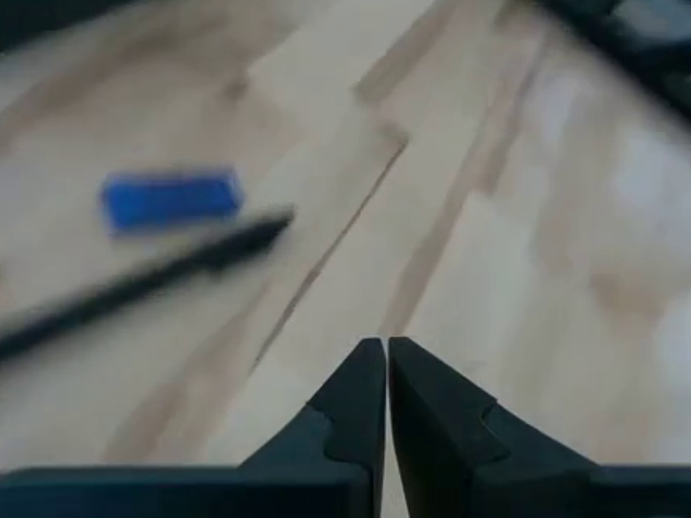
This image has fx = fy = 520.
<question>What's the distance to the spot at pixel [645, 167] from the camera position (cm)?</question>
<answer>I'd estimate 40.4 cm.</answer>
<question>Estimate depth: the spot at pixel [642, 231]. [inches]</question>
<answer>About 13.8 in from the camera.</answer>
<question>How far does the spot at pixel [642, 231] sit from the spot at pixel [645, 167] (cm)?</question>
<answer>I get 8.2 cm.</answer>
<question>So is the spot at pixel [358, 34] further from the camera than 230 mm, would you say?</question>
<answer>Yes.</answer>
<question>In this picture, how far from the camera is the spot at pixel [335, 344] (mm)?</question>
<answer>It's 196 mm away.</answer>
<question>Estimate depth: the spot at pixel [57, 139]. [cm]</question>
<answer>About 19.1 cm from the camera.</answer>
